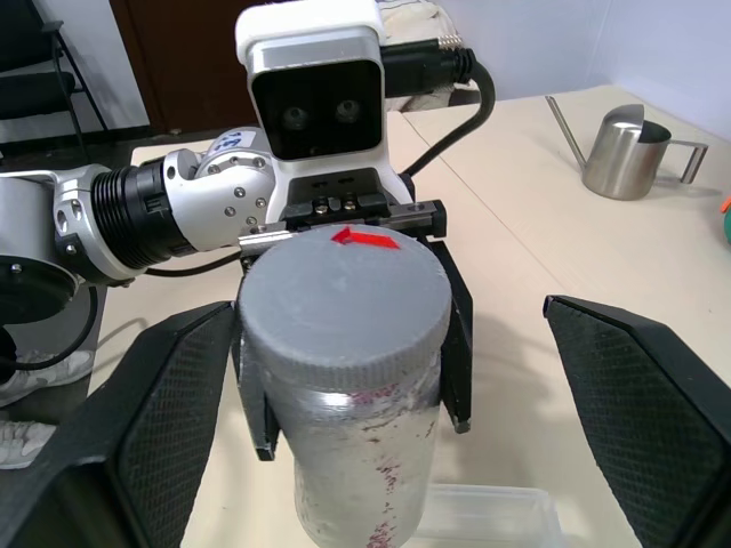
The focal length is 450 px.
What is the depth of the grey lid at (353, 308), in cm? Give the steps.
Actual span ≈ 4.3 cm
Edges: (240, 308), (449, 308)
Apparent span = 449 - 240 = 209 px
Distance = focal length · actual span / apparent span = 450 · 4.3 / 209 = 9.3 cm
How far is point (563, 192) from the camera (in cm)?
54.8
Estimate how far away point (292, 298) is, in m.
0.095
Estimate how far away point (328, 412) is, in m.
0.092
